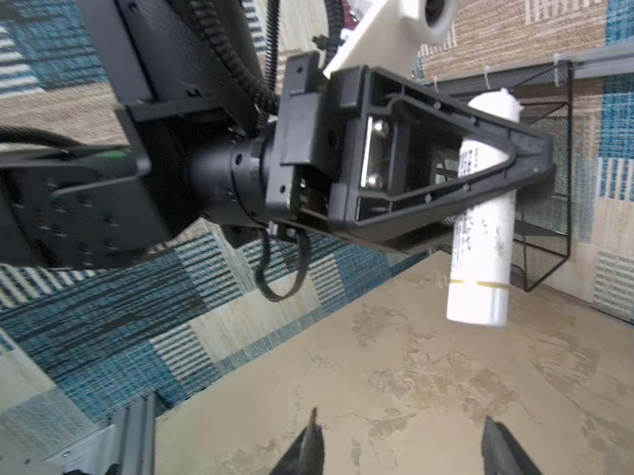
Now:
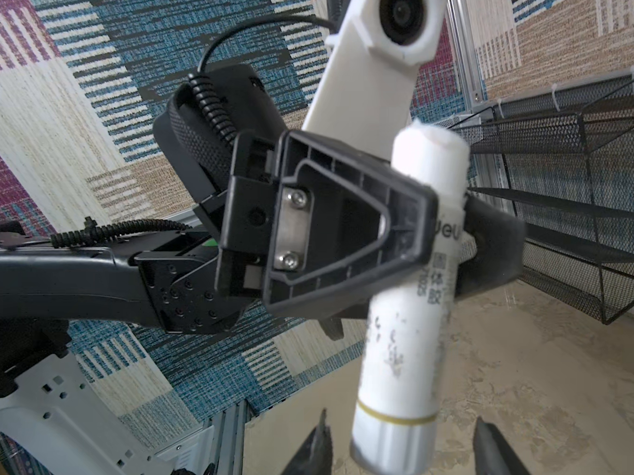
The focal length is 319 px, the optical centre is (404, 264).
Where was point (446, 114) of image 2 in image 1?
hidden
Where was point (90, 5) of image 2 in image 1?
out of view
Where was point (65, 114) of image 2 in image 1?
out of view
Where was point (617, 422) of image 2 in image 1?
[535, 377]
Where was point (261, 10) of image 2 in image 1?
out of view
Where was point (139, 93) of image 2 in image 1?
out of view
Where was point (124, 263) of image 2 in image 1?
moved
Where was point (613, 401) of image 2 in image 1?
[532, 359]
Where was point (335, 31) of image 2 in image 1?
moved
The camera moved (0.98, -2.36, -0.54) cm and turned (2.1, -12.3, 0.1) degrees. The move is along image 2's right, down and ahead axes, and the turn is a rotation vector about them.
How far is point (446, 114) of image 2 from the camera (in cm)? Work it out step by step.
Match in image 1: hidden, so can't triangulate
Estimated depth ≈ 74.4 cm
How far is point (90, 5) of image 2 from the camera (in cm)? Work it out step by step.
Match in image 1: out of view, so can't triangulate
Estimated depth ≈ 47.8 cm
